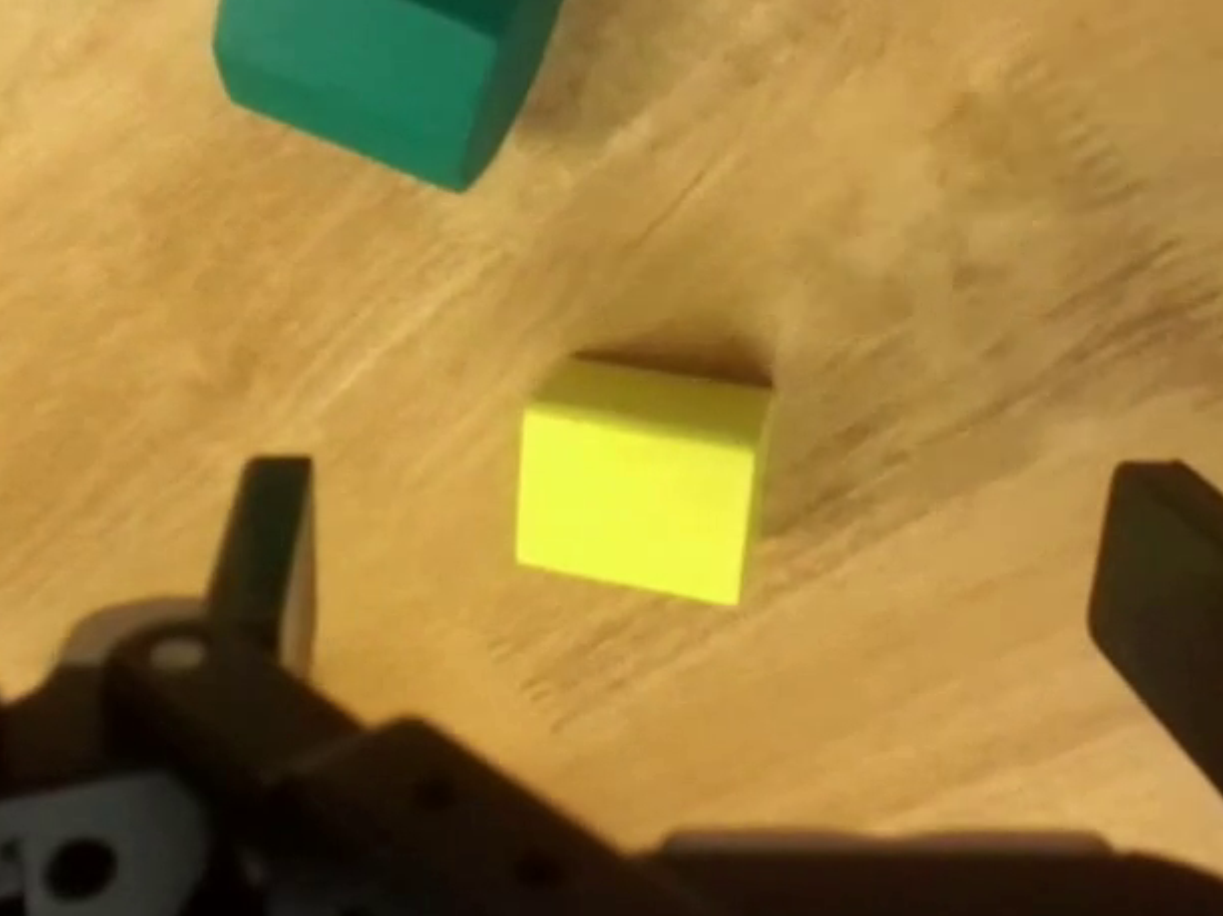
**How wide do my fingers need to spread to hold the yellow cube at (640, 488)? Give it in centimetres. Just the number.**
3.5

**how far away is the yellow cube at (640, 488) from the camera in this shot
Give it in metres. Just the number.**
0.213

